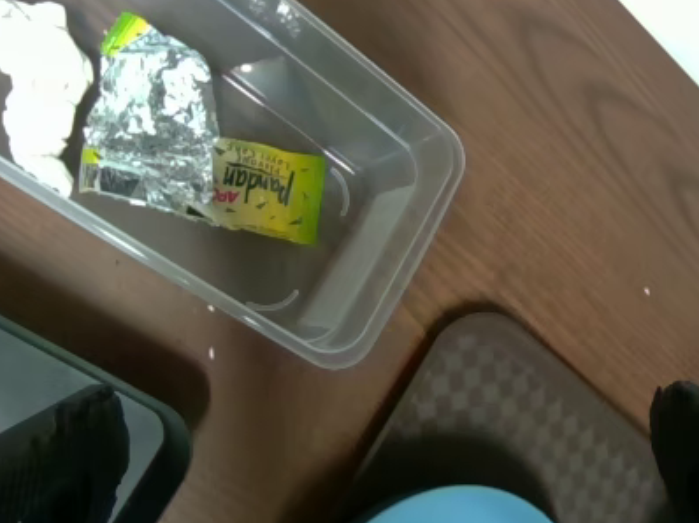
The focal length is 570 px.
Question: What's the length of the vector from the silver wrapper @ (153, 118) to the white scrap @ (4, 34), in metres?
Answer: Approximately 0.075 metres.

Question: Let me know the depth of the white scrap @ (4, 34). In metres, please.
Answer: Close to 0.267 metres.

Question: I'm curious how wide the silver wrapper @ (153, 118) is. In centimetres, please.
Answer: 6.2 centimetres or so.

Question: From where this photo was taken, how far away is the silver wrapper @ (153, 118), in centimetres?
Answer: The camera is 29.0 centimetres from the silver wrapper @ (153, 118).

